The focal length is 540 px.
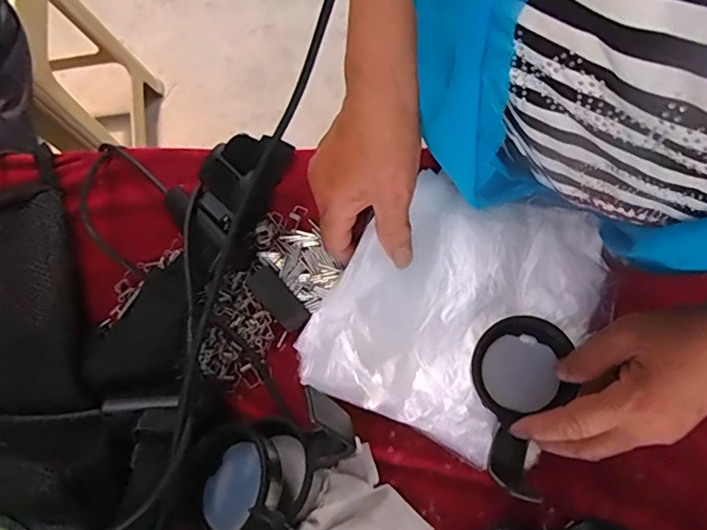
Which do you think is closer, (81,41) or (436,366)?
(436,366)

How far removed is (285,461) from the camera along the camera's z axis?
13.62 inches

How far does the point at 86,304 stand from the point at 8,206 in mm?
86

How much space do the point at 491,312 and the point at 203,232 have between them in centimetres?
21.6

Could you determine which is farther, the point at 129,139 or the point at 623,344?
the point at 129,139

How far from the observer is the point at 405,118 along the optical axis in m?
0.319

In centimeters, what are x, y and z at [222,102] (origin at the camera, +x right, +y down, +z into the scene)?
(-30.4, -38.0, 128.8)

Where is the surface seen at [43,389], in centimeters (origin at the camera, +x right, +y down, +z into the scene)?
(-19.9, 8.0, 36.5)

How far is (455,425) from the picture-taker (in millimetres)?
367

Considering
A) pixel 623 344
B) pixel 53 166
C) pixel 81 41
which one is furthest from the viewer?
pixel 81 41

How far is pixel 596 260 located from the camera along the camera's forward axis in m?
0.377

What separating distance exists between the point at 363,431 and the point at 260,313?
0.114m

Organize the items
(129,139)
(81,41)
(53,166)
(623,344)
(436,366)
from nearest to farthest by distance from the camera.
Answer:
1. (623,344)
2. (436,366)
3. (53,166)
4. (81,41)
5. (129,139)

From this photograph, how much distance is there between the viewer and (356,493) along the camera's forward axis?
0.334 m

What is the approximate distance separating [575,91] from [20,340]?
14.57 inches

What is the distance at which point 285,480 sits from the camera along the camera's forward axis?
1.108 ft

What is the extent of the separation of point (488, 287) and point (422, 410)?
100 millimetres

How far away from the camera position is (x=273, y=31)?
4.338 feet

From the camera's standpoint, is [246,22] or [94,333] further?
[246,22]

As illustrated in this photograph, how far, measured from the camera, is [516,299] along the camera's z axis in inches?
15.13

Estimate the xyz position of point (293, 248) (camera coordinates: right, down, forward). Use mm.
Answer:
(-45, -13, 420)

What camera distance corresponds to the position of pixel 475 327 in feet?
1.258

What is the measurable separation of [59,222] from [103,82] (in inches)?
37.19
